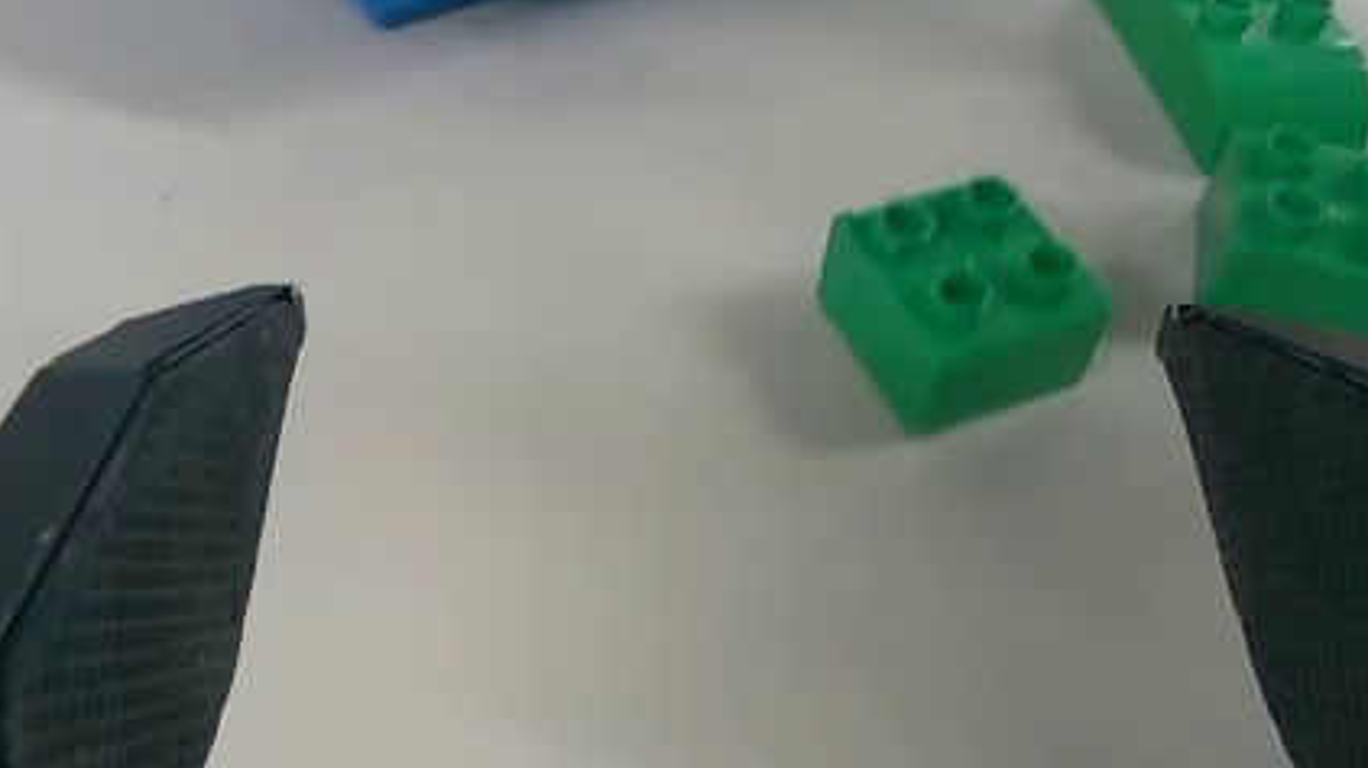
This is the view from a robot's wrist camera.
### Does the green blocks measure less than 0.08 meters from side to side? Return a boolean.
true

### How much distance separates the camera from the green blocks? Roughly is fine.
Roughly 0.19 meters from the viewpoint.

